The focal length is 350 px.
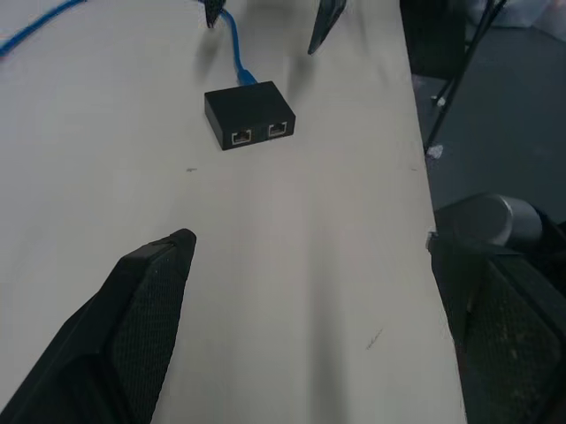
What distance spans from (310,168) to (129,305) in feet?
0.591

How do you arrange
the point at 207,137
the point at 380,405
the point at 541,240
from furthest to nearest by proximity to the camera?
the point at 541,240
the point at 207,137
the point at 380,405

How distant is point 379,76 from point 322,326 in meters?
0.226

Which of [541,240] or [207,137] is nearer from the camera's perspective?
[207,137]

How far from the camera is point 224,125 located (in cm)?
22.4

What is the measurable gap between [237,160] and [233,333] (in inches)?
4.37

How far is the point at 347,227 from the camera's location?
20.9 centimetres

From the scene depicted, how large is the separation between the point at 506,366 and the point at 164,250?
0.076 m

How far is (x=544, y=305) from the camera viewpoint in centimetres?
6.1

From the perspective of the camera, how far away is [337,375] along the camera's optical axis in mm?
162

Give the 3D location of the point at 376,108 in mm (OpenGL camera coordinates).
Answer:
(73, 83, -275)

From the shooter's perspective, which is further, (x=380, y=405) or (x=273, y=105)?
(x=273, y=105)

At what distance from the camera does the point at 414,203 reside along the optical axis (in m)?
0.226

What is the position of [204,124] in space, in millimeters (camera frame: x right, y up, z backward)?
(-55, 62, -243)

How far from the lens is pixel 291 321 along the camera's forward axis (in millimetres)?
173

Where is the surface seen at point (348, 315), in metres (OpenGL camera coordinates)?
(0.033, -0.053, -0.179)

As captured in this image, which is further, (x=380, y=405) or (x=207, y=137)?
(x=207, y=137)

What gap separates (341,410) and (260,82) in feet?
0.763

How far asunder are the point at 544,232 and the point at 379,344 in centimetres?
29.8

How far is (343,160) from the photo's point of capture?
23.9 centimetres

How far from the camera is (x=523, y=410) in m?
0.063

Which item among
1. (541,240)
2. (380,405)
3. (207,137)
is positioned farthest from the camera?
(541,240)

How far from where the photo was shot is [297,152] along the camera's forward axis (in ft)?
0.778
